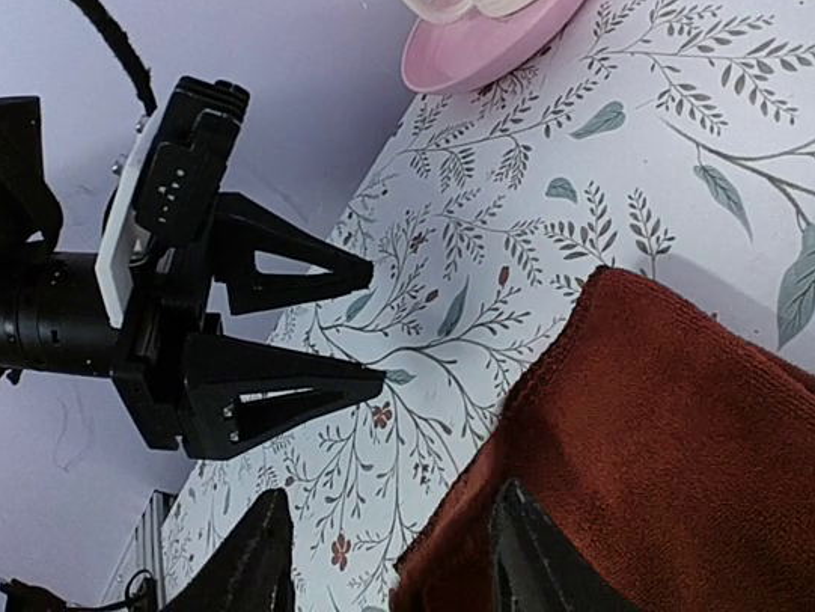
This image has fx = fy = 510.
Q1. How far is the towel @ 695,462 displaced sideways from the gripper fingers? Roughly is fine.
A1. right: 8 cm

